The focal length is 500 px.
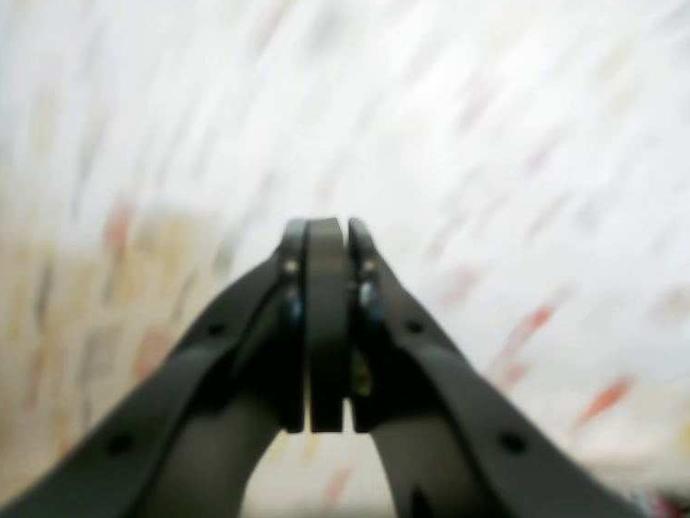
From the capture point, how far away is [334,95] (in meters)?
0.181

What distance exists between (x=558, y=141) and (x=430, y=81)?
0.047 meters

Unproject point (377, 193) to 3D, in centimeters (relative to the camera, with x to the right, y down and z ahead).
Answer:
(1.1, -2.3, 18.0)

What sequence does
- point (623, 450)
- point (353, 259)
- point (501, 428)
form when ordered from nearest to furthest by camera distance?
point (501, 428) < point (353, 259) < point (623, 450)

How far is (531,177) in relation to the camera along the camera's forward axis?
172 millimetres

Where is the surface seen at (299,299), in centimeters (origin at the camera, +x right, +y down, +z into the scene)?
(-0.9, 0.8, 9.9)

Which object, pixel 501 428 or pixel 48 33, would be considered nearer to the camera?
pixel 501 428

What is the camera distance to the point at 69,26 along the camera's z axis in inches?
7.65

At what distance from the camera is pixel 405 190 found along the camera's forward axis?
17.9 centimetres

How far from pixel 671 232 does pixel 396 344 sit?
12.9 centimetres

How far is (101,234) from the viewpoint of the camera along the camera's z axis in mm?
197

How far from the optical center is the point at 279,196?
186mm

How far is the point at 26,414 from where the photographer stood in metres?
0.201

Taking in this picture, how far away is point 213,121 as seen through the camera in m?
0.188

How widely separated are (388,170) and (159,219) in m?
0.091

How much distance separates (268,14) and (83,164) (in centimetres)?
9.3

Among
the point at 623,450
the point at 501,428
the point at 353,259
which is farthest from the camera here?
the point at 623,450

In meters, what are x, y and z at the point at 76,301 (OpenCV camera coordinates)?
(-0.111, 0.017, 0.199)

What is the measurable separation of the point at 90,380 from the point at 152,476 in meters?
0.165

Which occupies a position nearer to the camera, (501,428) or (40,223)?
(501,428)

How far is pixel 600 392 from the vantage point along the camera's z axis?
170 mm

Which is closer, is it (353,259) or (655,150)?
(353,259)
